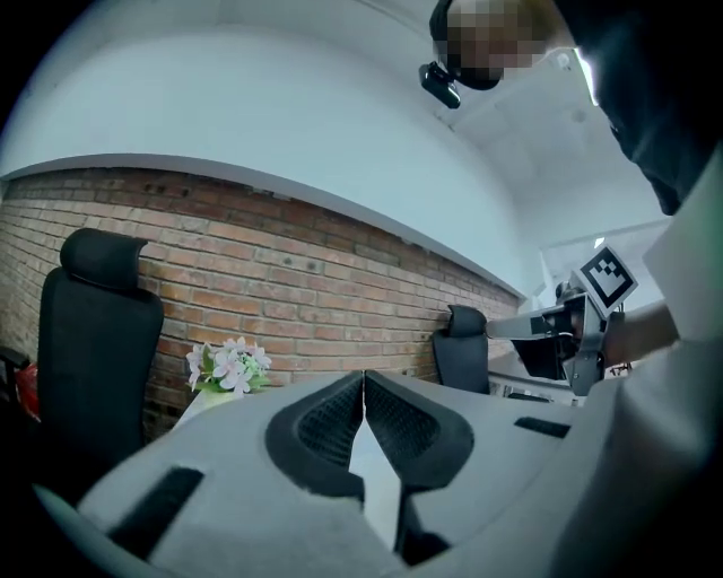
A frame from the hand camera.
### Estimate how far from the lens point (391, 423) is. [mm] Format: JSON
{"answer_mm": 77}

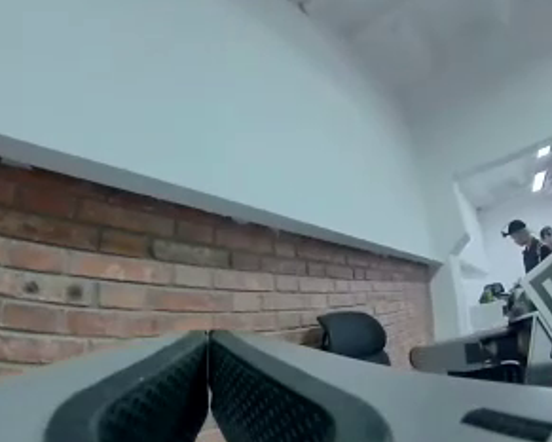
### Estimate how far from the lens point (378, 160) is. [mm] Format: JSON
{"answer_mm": 1606}

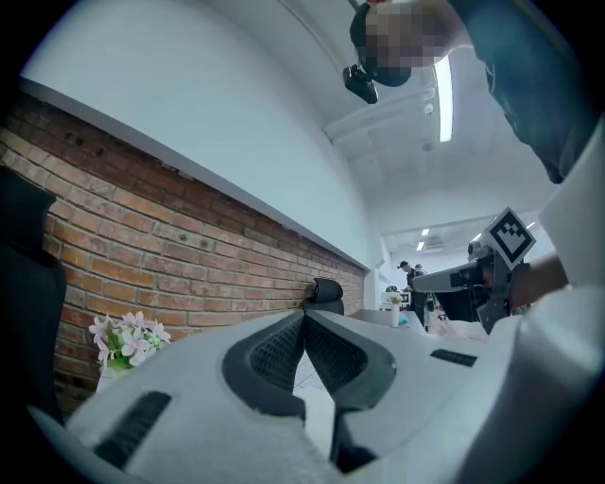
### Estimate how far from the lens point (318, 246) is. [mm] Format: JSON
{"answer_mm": 1235}

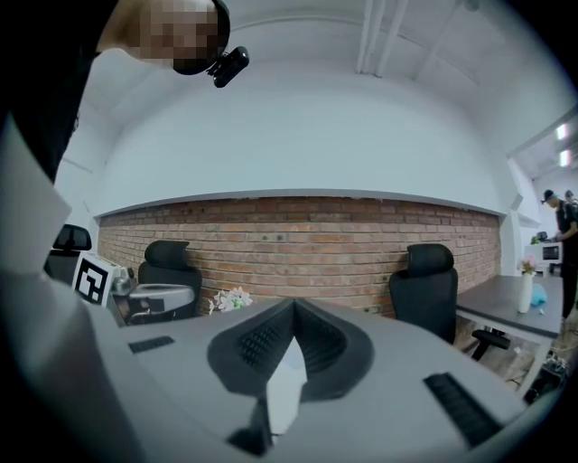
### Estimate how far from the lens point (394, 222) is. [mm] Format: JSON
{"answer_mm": 715}

